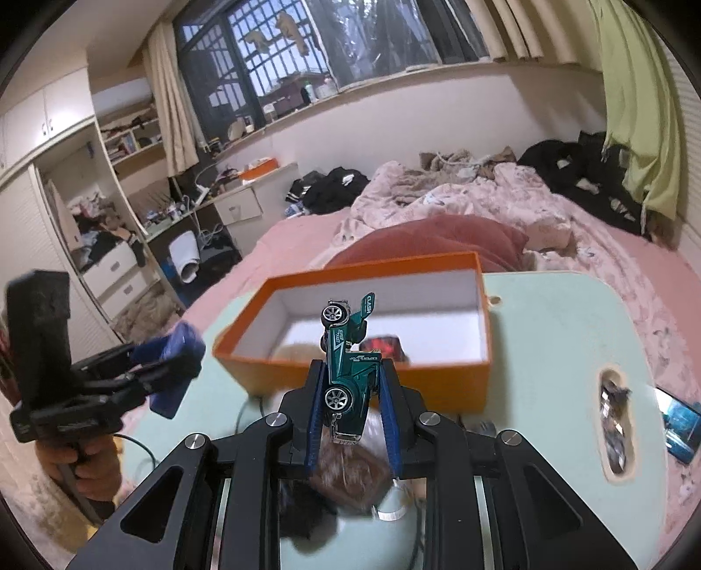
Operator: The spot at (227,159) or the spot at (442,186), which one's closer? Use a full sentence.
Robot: In the depth comparison of the spot at (442,186) and the spot at (227,159), the closer one is the spot at (442,186).
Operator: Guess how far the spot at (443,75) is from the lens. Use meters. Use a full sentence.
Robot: From where the picture was taken, the spot at (443,75) is about 0.852 meters away.
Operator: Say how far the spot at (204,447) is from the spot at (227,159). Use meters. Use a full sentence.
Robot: The spot at (227,159) lies at a distance from the spot at (204,447) of about 2.116 meters.
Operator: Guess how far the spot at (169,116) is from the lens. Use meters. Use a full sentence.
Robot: The camera is separated from the spot at (169,116) by 1.376 meters.
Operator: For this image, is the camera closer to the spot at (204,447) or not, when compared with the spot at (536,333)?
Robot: Yes
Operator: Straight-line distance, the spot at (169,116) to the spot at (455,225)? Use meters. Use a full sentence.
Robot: The segment joining the spot at (169,116) and the spot at (455,225) has a length of 2.233 meters.
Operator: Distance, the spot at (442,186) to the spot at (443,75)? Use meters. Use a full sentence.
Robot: Going straight from the spot at (442,186) to the spot at (443,75) covers 0.786 meters.
